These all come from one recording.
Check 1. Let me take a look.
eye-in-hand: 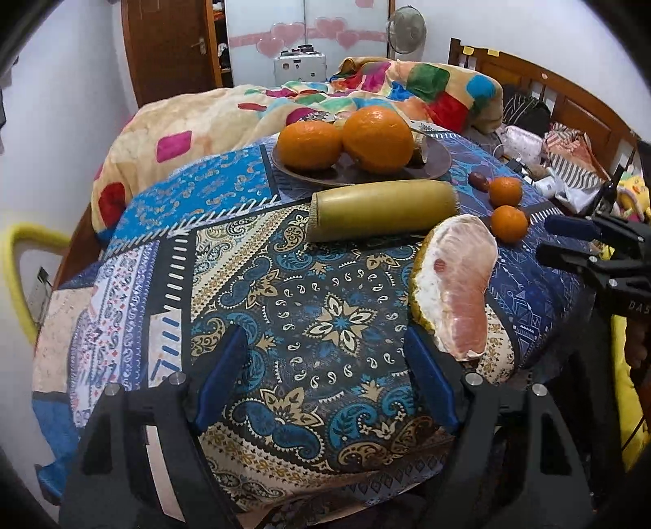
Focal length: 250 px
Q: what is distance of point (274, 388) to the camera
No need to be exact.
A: About 11 cm
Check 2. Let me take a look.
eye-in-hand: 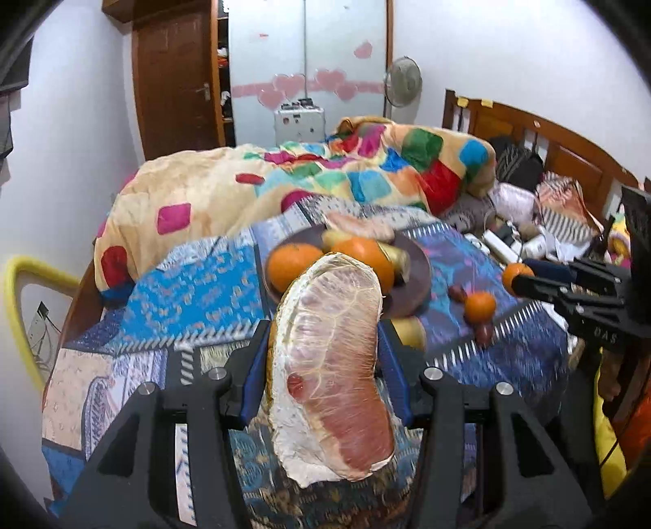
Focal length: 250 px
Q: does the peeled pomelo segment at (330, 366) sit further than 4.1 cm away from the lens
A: Yes
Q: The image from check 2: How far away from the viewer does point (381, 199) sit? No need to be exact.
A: About 62 cm
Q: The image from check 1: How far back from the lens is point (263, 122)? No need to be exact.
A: About 45 cm
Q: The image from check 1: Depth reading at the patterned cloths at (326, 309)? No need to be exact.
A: About 14 cm
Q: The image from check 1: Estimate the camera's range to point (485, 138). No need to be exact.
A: About 64 cm
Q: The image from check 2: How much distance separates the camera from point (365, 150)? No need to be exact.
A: About 93 cm
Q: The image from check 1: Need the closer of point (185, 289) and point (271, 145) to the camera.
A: Point (185, 289)
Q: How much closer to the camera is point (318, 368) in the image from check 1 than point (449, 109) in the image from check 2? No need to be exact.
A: 123 cm
